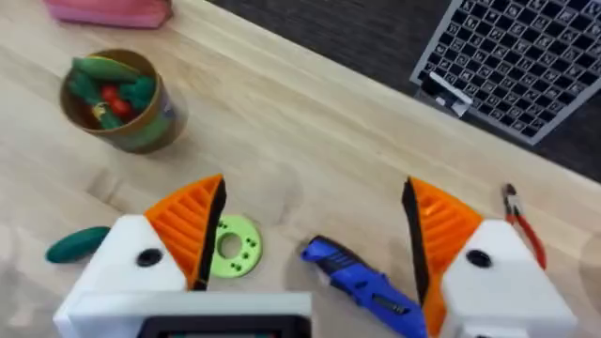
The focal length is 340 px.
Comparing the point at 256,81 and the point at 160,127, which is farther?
the point at 256,81

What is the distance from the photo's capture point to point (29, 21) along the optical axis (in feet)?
2.12

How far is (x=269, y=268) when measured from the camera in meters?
0.50

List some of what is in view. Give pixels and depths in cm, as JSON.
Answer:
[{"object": "utility knife", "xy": [362, 287], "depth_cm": 45.5}]

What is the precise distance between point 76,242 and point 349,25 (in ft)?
5.24

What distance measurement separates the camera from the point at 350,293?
46.0 centimetres

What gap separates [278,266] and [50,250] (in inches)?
12.54

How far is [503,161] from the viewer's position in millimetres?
559

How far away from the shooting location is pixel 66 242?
0.48 m

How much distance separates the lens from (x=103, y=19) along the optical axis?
0.63m

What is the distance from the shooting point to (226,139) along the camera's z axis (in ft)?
1.86

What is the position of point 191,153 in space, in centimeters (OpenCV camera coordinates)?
(-18.5, -1.7, 55.9)

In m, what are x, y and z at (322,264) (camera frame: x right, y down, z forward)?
(0.024, 0.139, 0.474)

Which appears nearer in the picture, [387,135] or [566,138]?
[387,135]

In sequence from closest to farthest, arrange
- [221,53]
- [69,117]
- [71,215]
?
[69,117] → [71,215] → [221,53]

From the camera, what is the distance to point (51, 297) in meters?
0.49

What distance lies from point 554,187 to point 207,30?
0.65 m

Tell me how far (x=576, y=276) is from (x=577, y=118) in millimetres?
1395
